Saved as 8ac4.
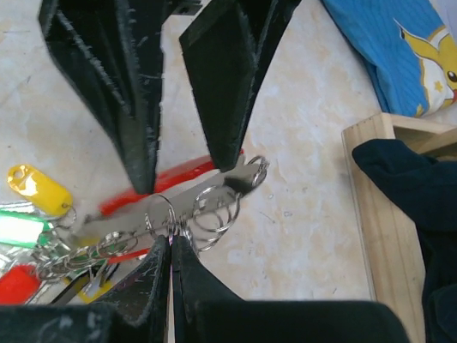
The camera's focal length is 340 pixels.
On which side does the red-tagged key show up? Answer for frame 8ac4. left
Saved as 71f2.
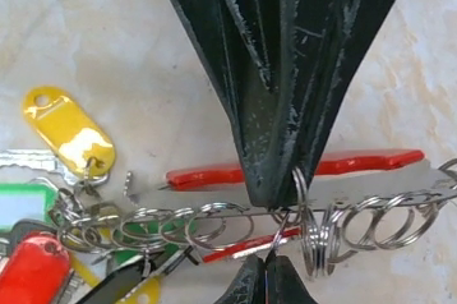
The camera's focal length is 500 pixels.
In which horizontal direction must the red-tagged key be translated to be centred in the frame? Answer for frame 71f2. right
